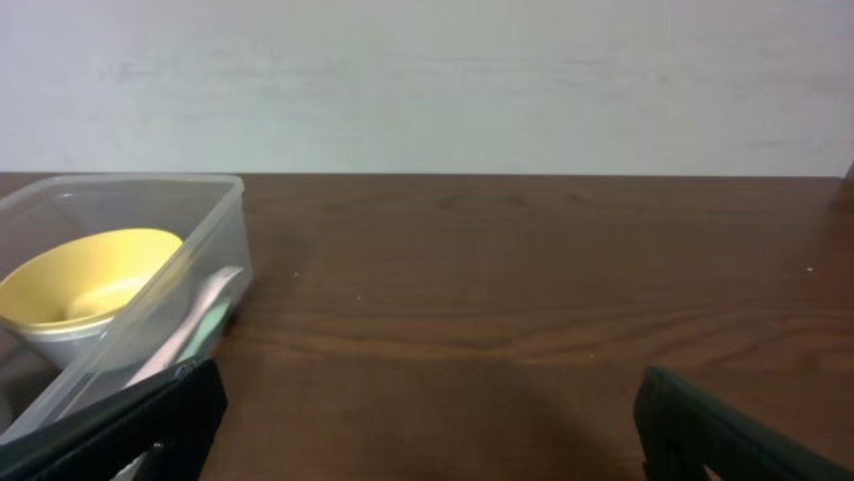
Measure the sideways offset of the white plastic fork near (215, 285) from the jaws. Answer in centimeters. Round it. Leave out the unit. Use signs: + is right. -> -16
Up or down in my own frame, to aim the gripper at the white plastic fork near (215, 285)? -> down
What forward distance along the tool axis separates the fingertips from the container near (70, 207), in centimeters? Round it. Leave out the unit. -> 27
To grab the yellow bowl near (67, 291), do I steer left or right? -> left
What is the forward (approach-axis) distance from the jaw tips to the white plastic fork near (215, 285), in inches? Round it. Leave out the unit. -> 8
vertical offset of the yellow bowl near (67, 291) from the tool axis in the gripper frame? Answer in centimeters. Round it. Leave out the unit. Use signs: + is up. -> -10
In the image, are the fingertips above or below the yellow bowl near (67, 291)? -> Below.
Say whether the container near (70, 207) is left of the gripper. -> Yes.
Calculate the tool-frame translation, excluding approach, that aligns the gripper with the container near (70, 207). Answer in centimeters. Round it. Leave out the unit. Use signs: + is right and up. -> [-31, -6]
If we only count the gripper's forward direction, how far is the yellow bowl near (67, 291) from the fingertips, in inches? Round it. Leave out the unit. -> 8
